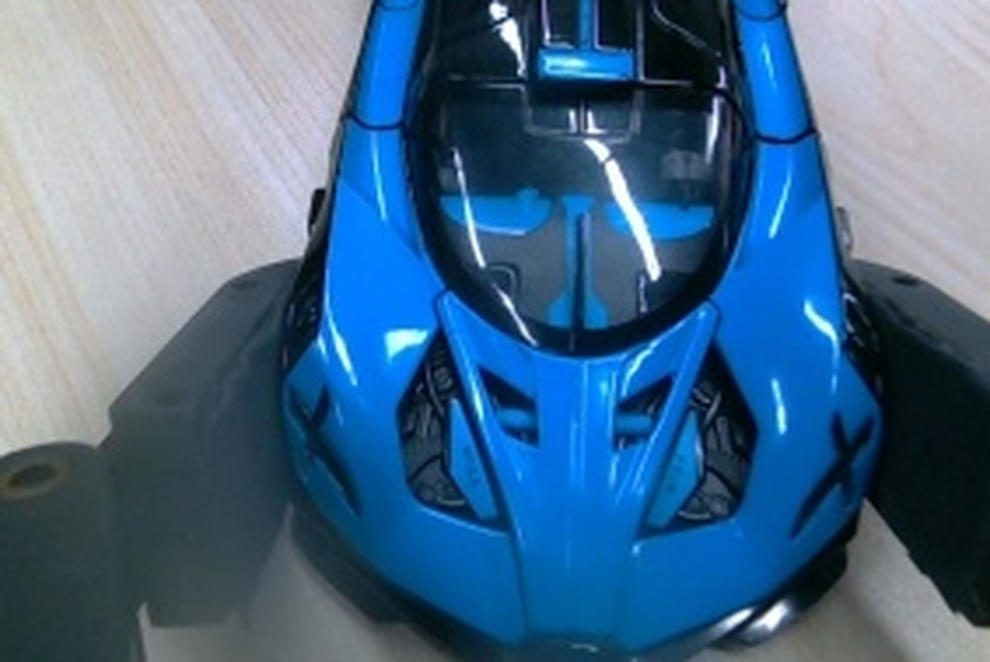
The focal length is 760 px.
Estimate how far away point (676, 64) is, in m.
0.10
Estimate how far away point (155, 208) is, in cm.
12.4
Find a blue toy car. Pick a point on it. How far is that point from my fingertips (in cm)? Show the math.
Where the fingertips would meet: pixel (555, 309), depth: about 11.2 cm
Blue toy car: pixel (582, 404), depth: about 8.3 cm
Forward = object depth - fingertip depth = 8.3 - 11.2 = -2.9 cm
Right of the fingertips: about 0.1 cm
Down from the fingertips: about 0.9 cm
Total distance = sqrt(forward^2 + right^2 + down^2) = sqrt((-2.9)^2 + 0.1^2 + 0.9^2) = 3.0 cm
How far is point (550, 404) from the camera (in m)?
0.08
